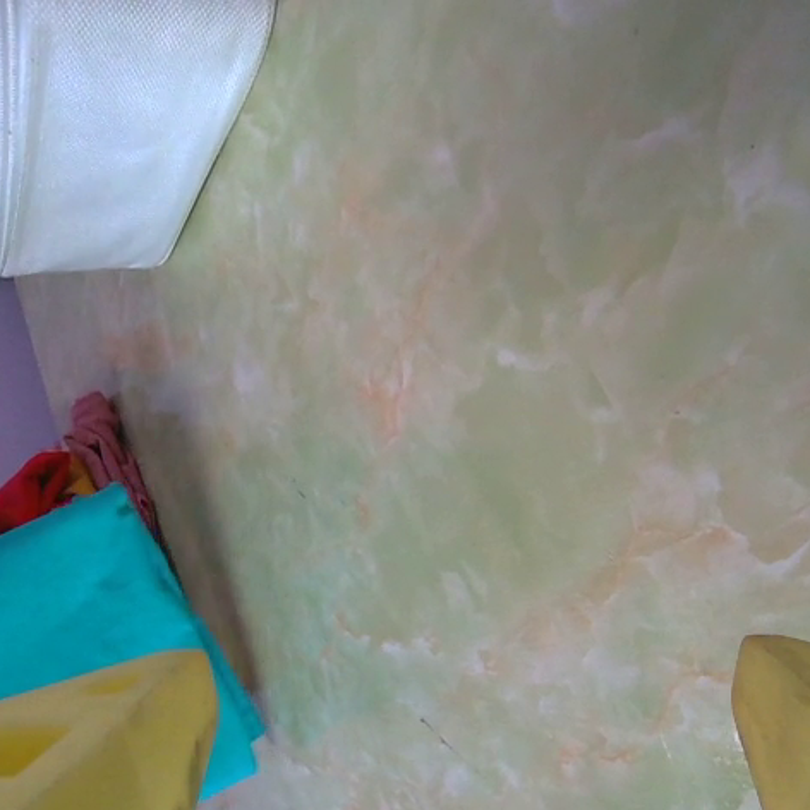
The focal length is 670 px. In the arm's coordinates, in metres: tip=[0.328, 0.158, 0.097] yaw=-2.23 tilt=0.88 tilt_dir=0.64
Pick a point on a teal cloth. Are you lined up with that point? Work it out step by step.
Teal cloth: pixel (69, 596)
Where the gripper would land if lowered vertically: (759, 517)
Offset right in the picture ~ -0.298 m
Offset up in the picture ~ -0.102 m
Picture right, in the arm's axes = (cos(yaw), sin(yaw)) = (cos(-2.23), sin(-2.23)) = (-0.612, -0.790)
Picture up, in the arm's axes = (-sin(yaw), cos(yaw)) = (0.790, -0.612)
Move = offset right * picture right + offset up * picture up = -0.298 * (-0.612, -0.790) + (-0.102) * (0.790, -0.612) = (0.102, 0.298) m
Target = tip + move = (0.328, 0.158) + (0.102, 0.298) = (0.430, 0.456) m
Length of the move = sqrt(0.102**2 + 0.298**2) = 0.315 m
Lined up (within 0.02 m)? 0.315 >= 0.02, so no
